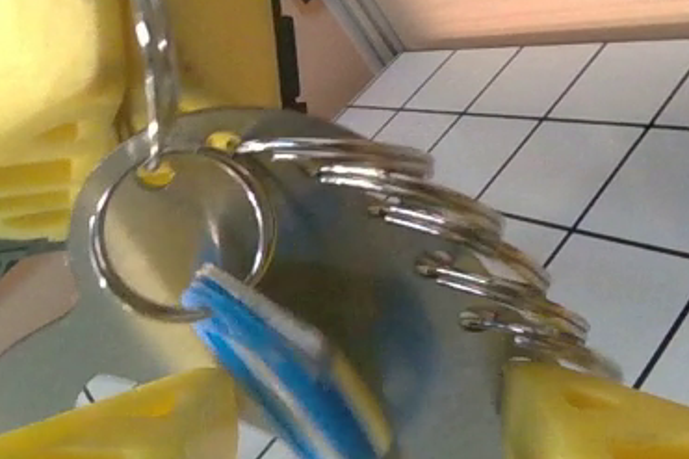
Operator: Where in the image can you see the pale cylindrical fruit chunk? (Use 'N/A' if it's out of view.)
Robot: N/A
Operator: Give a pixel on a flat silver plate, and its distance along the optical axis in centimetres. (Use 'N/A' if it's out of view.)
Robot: (400, 320), 8.2 cm
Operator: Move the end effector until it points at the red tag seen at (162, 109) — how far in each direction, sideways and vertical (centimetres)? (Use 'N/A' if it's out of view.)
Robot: N/A
